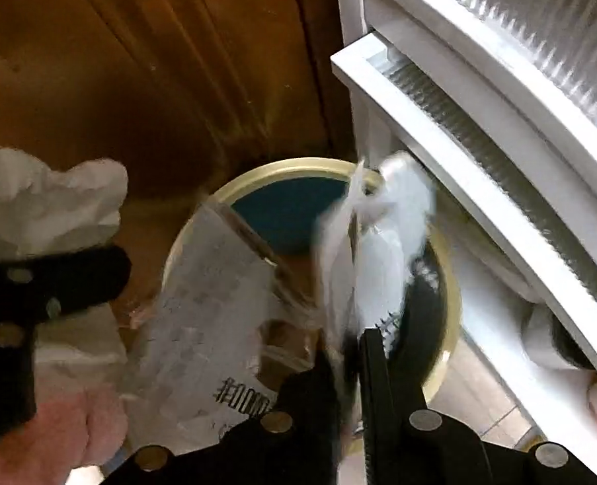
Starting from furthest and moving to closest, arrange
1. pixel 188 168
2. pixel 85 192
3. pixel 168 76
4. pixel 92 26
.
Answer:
pixel 188 168 → pixel 168 76 → pixel 92 26 → pixel 85 192

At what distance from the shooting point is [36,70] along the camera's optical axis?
0.576 feet

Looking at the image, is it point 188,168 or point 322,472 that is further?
point 188,168

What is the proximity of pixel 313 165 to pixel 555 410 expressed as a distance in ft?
1.223

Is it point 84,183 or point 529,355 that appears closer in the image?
point 84,183

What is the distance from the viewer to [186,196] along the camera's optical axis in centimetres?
37.9

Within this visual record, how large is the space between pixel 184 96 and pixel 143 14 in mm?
82

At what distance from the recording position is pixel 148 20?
19.7 centimetres

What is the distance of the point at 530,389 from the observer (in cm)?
36.9

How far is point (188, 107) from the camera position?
280mm

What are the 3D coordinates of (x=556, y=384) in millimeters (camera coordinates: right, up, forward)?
(278, -157, 362)

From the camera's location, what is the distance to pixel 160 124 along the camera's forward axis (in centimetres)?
27.8

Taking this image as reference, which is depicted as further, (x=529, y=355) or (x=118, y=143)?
(x=529, y=355)

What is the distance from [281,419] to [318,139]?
0.376 metres

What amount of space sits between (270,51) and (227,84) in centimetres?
3.9

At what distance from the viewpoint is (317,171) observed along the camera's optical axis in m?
0.393

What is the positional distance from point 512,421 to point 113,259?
0.549 m

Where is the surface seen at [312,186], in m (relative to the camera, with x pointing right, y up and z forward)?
(0.014, 0.058, 0.420)

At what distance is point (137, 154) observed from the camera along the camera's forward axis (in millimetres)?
289

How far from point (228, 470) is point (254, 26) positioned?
259mm

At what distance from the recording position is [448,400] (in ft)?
1.671

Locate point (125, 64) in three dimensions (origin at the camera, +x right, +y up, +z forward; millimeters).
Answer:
(-107, 106, 215)

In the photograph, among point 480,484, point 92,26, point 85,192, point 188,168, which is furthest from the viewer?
point 188,168
